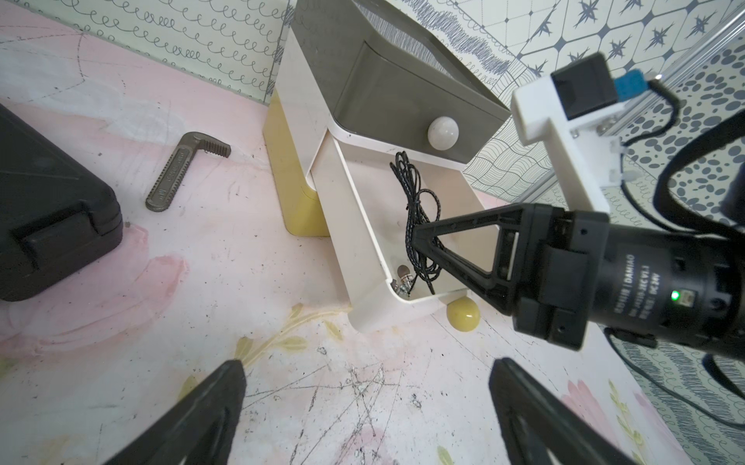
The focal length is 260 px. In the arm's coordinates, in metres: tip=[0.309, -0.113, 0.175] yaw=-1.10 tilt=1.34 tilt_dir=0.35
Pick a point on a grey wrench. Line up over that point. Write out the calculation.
Grey wrench: at (195, 141)
Spot straight below the gripper: (268, 455)
Error right in the image ≈ -0.167 m
Error up in the image ≈ 0.261 m
Image right, in the arm's axes = (cos(yaw), sin(yaw)) = (cos(-1.10), sin(-1.10)) = (0.454, -0.891)
Image up, in the arm's axes = (-sin(yaw), cos(yaw)) = (0.891, 0.454)
Move = error right × image right + error up × image up = -0.167 × (0.454, -0.891) + 0.261 × (0.891, 0.454) = (0.157, 0.267) m
Goal = tip + move = (0.309, -0.113) + (0.157, 0.267) = (0.466, 0.154) m
Distance to move = √(0.157² + 0.267²) = 0.310 m
Lined up before the move (within 0.02 m)? 0.310 ≥ 0.02, so no
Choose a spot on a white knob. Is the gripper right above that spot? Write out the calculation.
White knob: at (443, 128)
Spot straight below the gripper: (268, 455)
Error right in the image ≈ 0.062 m
Error up in the image ≈ 0.199 m
Image right, in the arm's axes = (cos(yaw), sin(yaw)) = (cos(-1.10), sin(-1.10)) = (0.454, -0.891)
Image up, in the arm's axes = (-sin(yaw), cos(yaw)) = (0.891, 0.454)
Move = error right × image right + error up × image up = 0.062 × (0.454, -0.891) + 0.199 × (0.891, 0.454) = (0.205, 0.035) m
Goal = tip + move = (0.309, -0.113) + (0.205, 0.035) = (0.514, -0.078) m
Distance to move = √(0.205² + 0.035²) = 0.208 m
Lined up (within 0.02 m)? 0.208 ≥ 0.02, so no
